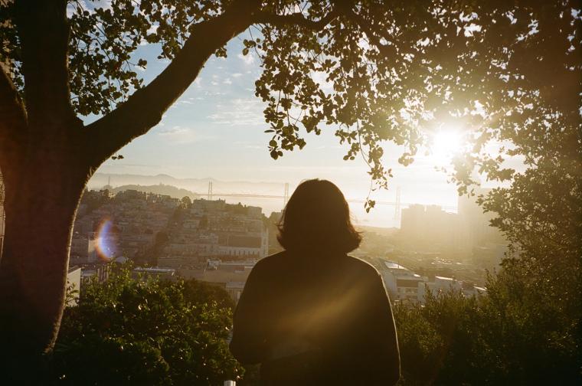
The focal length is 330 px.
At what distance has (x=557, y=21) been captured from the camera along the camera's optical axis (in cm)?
301

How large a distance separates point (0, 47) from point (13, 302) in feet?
10.3

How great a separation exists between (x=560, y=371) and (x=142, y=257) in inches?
2122

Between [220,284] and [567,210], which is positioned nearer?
[567,210]

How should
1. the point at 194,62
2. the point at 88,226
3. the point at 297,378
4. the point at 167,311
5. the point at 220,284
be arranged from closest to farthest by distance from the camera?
1. the point at 297,378
2. the point at 194,62
3. the point at 167,311
4. the point at 220,284
5. the point at 88,226

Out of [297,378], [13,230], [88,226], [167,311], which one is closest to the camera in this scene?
[297,378]

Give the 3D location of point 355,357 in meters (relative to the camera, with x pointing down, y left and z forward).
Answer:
(0.79, -0.31, 1.59)

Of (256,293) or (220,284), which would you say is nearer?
(256,293)

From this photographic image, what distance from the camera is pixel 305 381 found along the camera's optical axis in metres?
1.57

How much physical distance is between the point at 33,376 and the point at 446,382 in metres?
7.62

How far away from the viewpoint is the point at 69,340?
417 cm

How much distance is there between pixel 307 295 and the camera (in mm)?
1631

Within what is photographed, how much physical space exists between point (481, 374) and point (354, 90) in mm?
5815

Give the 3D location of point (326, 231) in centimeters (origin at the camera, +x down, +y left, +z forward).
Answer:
(20, -18, 170)

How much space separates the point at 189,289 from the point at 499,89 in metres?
14.5

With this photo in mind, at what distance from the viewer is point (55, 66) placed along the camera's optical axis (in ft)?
8.82

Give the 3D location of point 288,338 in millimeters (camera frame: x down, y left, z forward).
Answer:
(706, 13, 1604)

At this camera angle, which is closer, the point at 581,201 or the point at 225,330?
the point at 225,330

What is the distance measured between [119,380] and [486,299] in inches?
381

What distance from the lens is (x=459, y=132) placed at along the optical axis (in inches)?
162

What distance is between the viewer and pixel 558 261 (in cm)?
771

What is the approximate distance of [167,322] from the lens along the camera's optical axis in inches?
197

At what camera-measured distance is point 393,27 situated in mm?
4316
